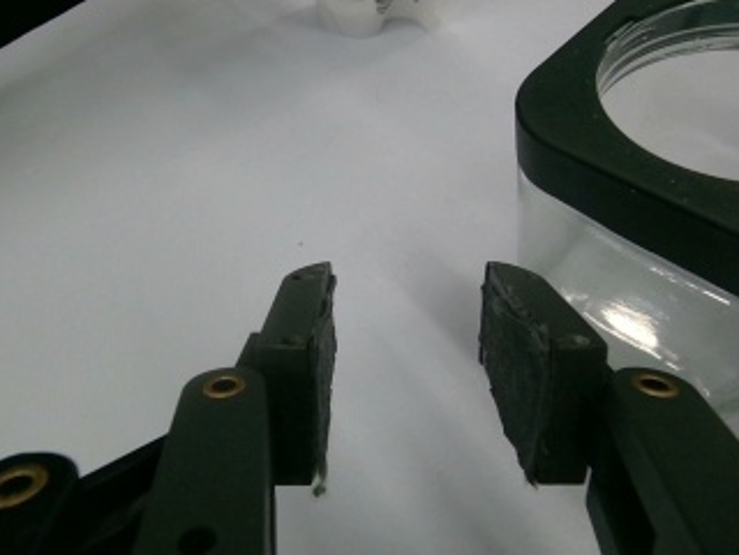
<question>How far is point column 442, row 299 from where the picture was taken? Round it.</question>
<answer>18cm</answer>
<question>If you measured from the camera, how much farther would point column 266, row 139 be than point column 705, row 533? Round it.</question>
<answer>20cm</answer>
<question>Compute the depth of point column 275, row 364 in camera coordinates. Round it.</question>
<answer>7cm</answer>
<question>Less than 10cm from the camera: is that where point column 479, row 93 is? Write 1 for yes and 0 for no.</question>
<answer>0</answer>
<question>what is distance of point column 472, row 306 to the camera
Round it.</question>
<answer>17cm</answer>
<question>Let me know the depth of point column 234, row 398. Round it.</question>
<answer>7cm</answer>
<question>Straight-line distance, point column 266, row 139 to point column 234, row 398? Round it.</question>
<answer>20cm</answer>
